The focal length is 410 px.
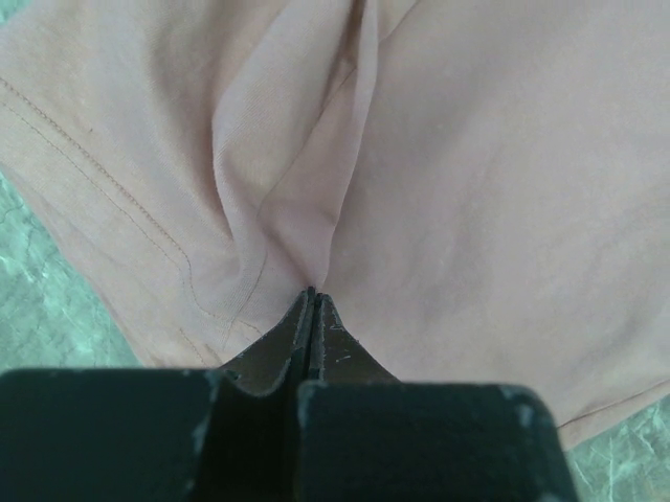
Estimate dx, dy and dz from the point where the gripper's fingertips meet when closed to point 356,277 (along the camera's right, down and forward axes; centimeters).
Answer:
(1.7, -0.6, 4.4)

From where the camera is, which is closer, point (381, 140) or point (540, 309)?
point (381, 140)

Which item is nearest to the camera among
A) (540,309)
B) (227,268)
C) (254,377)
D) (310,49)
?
(254,377)

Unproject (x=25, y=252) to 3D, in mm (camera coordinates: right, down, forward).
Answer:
(-133, 0, 175)

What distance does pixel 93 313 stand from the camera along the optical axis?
0.608 ft

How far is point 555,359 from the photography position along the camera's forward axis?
21.6 centimetres

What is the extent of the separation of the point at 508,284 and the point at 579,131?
78 mm

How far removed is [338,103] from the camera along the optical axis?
170 millimetres

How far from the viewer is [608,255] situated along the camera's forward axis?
205 millimetres

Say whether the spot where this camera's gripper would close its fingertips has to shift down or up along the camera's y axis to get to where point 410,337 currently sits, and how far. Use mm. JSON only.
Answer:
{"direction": "down", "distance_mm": 24}

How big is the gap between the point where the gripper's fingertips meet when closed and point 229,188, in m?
0.057

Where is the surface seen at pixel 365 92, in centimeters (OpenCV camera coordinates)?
(1.3, -6.6, 16.7)

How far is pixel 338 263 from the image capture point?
0.190m

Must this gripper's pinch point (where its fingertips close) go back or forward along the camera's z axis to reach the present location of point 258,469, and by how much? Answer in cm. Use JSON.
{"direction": "back", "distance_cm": 9.5}

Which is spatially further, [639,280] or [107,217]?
[639,280]

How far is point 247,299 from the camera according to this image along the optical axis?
176 millimetres

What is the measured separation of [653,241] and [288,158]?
187 millimetres

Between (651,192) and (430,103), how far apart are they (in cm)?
12.1

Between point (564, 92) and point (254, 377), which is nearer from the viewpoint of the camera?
point (254, 377)

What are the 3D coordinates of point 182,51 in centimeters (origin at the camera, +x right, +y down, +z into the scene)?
(-5.7, -7.7, 15.5)

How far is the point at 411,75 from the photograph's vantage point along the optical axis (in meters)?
0.171

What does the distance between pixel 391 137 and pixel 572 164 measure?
0.088 m

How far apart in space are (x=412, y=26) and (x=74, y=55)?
13.3cm

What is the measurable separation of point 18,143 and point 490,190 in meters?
0.200

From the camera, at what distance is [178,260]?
17.8 centimetres

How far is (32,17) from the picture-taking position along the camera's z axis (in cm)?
14.9

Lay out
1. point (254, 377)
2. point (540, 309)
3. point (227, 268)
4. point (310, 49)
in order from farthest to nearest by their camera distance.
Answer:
point (540, 309), point (227, 268), point (310, 49), point (254, 377)
